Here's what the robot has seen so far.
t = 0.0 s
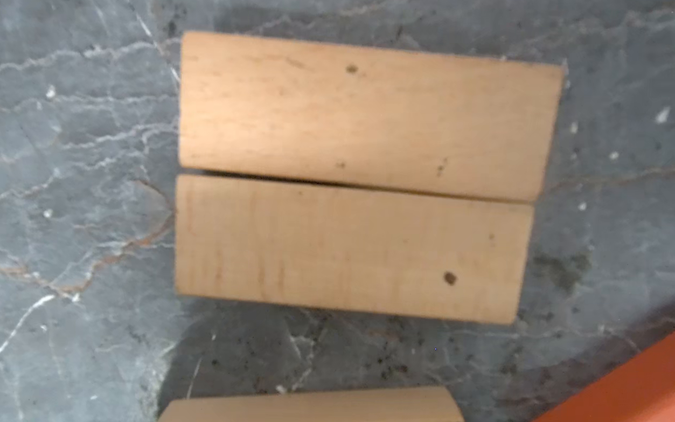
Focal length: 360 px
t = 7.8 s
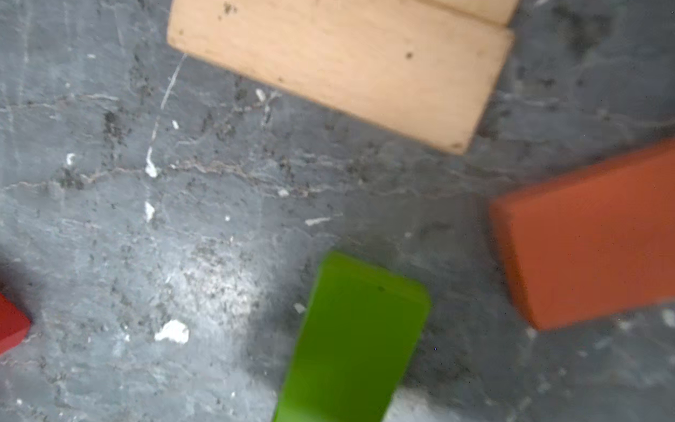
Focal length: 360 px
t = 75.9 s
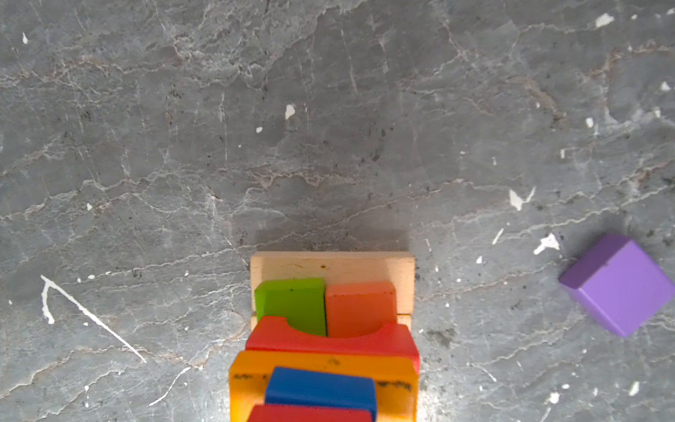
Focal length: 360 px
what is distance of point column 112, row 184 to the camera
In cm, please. Roughly 17.6 cm from the viewpoint.
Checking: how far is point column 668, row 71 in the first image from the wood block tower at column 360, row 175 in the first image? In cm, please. My estimate is 7.5 cm.
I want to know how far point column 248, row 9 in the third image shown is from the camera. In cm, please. 17.0 cm, roughly.
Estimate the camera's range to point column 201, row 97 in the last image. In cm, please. It's roughly 17.2 cm from the lens.
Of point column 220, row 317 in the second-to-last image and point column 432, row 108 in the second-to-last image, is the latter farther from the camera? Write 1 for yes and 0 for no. 0
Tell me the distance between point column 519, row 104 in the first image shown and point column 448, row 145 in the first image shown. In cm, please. I'd say 1.5 cm.
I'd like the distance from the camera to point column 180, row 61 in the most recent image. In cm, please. Point column 180, row 61 in the most recent image sits about 17.2 cm away.
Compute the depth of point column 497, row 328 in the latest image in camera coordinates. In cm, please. Depth: 17.7 cm.
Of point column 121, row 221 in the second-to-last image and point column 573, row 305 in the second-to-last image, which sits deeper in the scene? That's point column 121, row 221 in the second-to-last image.
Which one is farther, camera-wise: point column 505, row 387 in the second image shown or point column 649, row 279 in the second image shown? Point column 505, row 387 in the second image shown is farther.
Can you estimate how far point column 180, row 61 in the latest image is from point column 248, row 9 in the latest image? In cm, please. Close to 3.8 cm.
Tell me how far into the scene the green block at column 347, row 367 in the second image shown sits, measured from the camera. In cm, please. It's 9.3 cm away.
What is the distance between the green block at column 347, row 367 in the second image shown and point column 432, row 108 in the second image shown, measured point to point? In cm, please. About 6.3 cm, straight-line.
